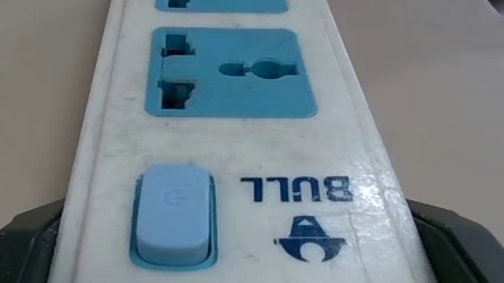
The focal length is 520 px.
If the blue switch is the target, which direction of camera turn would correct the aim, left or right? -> Left.
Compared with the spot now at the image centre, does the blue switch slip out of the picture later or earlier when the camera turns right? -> Earlier.
